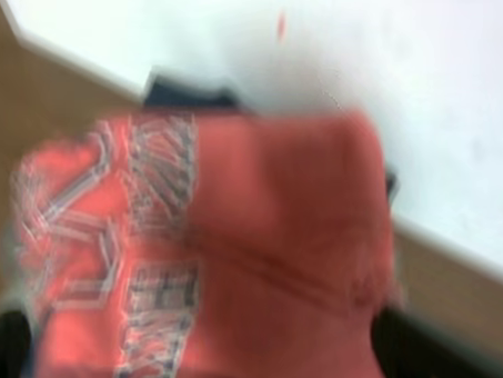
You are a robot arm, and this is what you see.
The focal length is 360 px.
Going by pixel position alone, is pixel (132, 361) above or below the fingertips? Pixel (132, 361) appears below the fingertips in the 2D image.
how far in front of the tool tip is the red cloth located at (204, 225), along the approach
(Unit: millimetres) Something like 124 mm.
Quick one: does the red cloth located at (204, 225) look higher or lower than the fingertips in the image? The red cloth located at (204, 225) is higher in the image.
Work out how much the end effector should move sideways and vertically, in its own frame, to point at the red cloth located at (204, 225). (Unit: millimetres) Move 3 mm to the right and 45 mm down.
